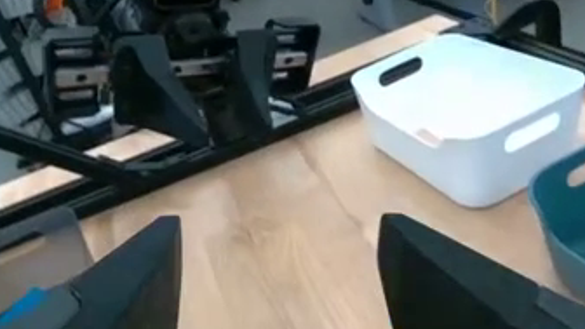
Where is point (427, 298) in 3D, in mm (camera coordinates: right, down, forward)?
(20, 20, 88)

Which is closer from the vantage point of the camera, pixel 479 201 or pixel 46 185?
pixel 479 201

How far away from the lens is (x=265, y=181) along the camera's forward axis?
0.638m

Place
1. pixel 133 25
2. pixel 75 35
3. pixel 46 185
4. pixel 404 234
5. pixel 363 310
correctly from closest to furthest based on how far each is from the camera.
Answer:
pixel 404 234 < pixel 75 35 < pixel 133 25 < pixel 363 310 < pixel 46 185

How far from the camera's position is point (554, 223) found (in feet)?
1.416

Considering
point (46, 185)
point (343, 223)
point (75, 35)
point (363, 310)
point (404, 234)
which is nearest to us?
point (404, 234)

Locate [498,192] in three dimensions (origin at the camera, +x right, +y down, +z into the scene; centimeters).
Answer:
(17.4, 2.3, 50.7)

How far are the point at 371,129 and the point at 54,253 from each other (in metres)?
0.355

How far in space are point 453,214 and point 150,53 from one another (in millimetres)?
320

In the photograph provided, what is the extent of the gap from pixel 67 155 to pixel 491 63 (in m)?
0.473

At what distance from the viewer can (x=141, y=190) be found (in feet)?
2.215

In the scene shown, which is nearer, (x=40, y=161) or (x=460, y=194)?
(x=460, y=194)

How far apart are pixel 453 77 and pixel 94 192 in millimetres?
439

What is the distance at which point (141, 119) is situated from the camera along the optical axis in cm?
33.2

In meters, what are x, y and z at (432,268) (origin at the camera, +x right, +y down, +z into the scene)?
(0.020, 0.015, 0.086)

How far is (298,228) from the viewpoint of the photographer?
21.83 inches

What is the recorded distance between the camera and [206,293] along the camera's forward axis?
0.511m

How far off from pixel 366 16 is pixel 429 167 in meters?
2.743

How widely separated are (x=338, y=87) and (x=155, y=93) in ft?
1.476

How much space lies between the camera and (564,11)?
8.634ft

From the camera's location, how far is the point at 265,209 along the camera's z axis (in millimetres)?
595

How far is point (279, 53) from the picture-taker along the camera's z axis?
383 millimetres
